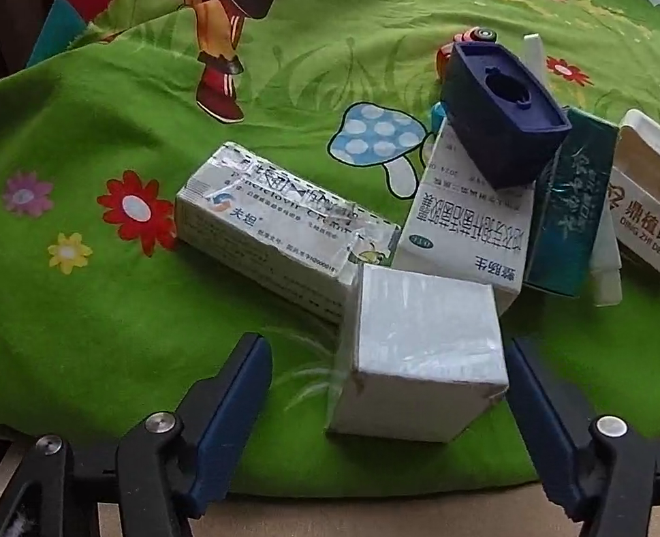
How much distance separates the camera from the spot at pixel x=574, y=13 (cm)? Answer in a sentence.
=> The camera sees the spot at pixel x=574, y=13 at a depth of 30.5 cm.
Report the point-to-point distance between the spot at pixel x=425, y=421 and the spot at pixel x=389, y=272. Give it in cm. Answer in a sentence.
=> distance from the spot at pixel x=425, y=421 to the spot at pixel x=389, y=272 is roughly 4.3 cm
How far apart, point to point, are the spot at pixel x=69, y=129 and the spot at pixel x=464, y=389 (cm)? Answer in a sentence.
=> The actual distance between the spot at pixel x=69, y=129 and the spot at pixel x=464, y=389 is close to 16.3 cm.
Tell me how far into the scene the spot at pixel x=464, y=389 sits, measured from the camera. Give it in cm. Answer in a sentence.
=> From the lens, the spot at pixel x=464, y=389 is about 9.3 cm away.
